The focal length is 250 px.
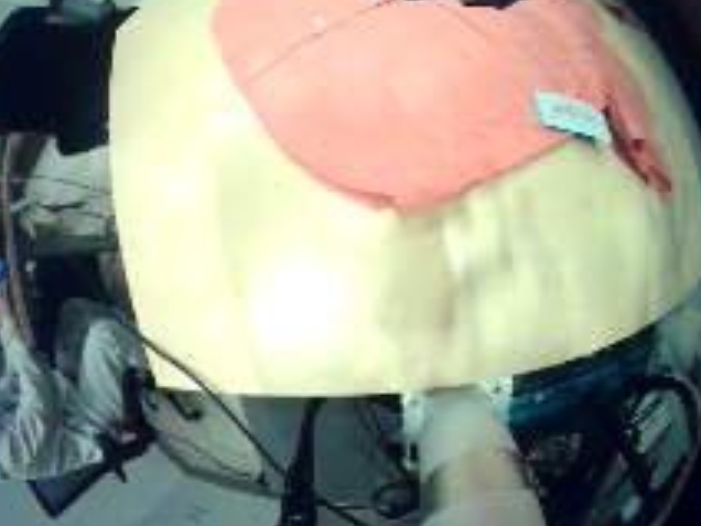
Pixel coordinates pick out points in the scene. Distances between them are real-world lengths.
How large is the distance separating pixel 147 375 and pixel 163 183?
1182 millimetres

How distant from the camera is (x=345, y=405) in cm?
43.1

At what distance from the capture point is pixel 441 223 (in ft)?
0.737

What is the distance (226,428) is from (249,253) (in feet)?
4.830

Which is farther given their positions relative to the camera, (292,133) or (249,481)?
(249,481)

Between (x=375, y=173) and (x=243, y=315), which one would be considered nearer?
(x=375, y=173)

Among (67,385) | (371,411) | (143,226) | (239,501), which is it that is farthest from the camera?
(239,501)

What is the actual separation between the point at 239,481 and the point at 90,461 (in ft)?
3.490

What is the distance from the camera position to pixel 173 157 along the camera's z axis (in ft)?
0.825

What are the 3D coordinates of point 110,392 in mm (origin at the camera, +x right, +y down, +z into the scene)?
(-853, 473, 545)

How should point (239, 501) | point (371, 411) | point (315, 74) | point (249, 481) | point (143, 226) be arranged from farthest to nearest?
point (249, 481) > point (239, 501) > point (371, 411) > point (143, 226) > point (315, 74)

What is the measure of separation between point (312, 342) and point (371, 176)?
173 mm

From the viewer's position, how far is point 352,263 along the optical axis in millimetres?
237

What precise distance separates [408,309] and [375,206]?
3.86 inches

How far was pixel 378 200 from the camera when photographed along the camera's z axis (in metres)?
0.220

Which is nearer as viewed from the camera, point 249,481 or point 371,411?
point 371,411

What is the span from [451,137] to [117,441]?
136.5cm

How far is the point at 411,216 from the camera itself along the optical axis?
227 mm

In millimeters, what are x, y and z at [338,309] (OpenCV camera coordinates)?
(-10, 45, 242)

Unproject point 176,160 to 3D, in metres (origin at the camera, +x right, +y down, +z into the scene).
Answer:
(-0.210, -0.139, 0.252)

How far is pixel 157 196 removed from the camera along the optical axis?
0.259m

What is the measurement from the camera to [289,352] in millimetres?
252

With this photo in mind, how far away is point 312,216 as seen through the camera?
0.779 ft
